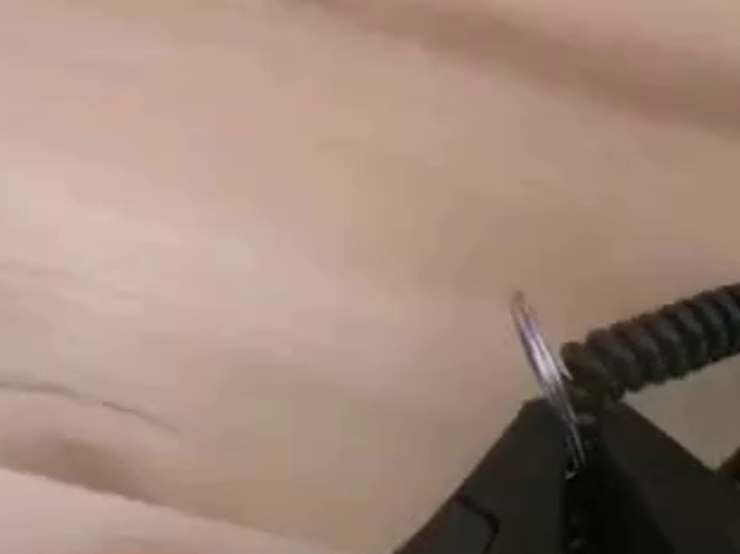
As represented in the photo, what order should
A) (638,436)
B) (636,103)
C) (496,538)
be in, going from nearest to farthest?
1. (496,538)
2. (638,436)
3. (636,103)

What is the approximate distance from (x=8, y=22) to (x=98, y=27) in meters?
0.015

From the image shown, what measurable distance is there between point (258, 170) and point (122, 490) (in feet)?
0.191

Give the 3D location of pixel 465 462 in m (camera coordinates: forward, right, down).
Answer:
(0.127, 0.016, 0.031)

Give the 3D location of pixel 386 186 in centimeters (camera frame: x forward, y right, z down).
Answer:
(12.9, 0.3, -1.5)

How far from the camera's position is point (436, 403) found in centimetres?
12.8

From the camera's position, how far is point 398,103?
5.07 inches

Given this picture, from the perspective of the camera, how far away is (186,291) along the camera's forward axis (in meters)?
0.135

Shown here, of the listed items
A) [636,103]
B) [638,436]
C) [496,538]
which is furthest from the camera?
[636,103]

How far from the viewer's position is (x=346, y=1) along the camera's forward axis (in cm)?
13.0

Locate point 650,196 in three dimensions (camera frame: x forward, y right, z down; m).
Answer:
(0.122, 0.046, -0.013)

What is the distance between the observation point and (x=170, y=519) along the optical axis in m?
0.135

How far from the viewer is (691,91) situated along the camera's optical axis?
0.120 metres

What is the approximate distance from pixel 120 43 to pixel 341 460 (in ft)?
0.255

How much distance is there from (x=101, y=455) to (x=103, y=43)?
0.223 feet

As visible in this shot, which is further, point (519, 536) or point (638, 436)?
point (638, 436)

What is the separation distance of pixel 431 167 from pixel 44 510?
86 mm

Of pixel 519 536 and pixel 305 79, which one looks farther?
pixel 305 79

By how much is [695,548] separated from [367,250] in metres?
0.079

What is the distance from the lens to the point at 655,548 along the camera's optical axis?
6.6 centimetres

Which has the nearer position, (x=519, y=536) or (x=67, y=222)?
(x=519, y=536)

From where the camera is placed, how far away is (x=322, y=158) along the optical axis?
0.131 m

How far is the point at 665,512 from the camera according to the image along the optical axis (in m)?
0.067
